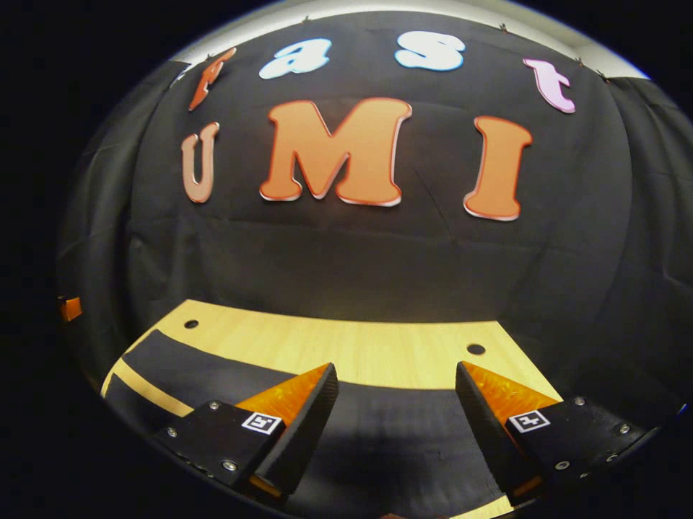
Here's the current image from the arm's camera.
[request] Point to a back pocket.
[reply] I don't see the back pocket anywhere in the frame.
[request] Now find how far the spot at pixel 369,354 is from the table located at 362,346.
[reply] That's roughly 1.6 inches.
